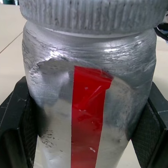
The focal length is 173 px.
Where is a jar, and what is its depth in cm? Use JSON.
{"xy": [87, 102], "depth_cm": 5.8}
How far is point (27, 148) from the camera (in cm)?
6.6
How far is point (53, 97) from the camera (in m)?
0.062
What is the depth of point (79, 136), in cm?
6.7
